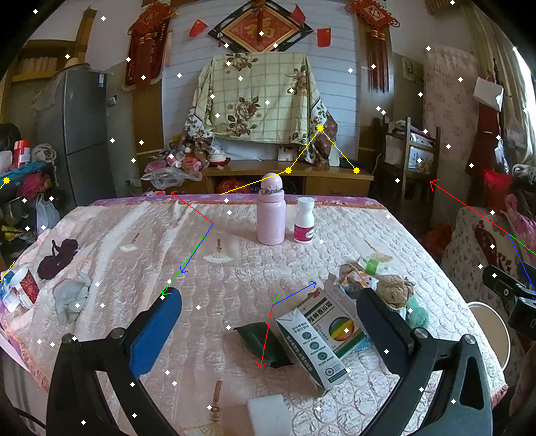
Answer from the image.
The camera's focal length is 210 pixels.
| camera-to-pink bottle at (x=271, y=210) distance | 44.5 cm. |
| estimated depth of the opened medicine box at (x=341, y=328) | 22.6 cm. |
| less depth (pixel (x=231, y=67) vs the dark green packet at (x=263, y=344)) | The dark green packet at (x=263, y=344). |
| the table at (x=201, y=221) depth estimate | 59.1 cm. |
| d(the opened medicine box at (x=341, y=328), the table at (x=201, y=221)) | 48.9 cm. |
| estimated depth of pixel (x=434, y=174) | 116.1 cm. |
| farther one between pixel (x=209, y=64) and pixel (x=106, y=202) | Pixel (x=209, y=64). |
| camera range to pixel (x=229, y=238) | 51.2 cm. |
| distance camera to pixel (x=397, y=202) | 127.1 cm. |
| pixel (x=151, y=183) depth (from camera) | 139.1 cm. |
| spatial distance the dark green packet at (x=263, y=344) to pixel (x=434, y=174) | 169.4 cm. |
